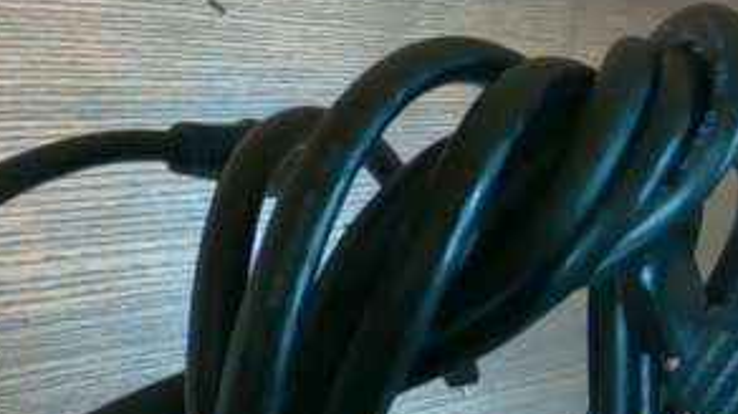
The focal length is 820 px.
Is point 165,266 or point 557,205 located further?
point 165,266

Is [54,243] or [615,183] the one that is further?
[54,243]

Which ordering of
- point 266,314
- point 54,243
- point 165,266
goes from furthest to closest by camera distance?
point 165,266
point 54,243
point 266,314

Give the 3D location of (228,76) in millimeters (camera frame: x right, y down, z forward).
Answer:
(-46, -41, 263)

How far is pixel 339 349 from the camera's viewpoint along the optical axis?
8.8 centimetres

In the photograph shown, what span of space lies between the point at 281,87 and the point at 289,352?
7.95 inches

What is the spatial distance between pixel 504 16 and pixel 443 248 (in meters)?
0.281

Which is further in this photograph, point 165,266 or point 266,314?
point 165,266

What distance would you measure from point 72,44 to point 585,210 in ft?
0.583

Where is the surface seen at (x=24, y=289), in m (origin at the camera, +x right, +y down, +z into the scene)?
(-0.097, 0.023, 0.219)

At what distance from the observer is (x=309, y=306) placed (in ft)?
0.285

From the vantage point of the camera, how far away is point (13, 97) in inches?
8.51

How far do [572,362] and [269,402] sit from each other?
336 mm

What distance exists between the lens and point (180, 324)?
254 millimetres

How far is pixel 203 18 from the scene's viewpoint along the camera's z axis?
0.256 meters

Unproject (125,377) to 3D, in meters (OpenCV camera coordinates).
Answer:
(-0.075, 0.052, 0.241)

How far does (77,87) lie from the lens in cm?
22.8

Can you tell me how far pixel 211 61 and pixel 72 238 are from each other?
72mm

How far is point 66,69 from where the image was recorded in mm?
226

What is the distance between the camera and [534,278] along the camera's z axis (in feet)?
0.303

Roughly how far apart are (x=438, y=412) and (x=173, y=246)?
0.143 metres

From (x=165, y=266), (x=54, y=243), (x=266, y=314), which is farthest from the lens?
(x=165, y=266)

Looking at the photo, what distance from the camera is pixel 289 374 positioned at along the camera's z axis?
0.274ft
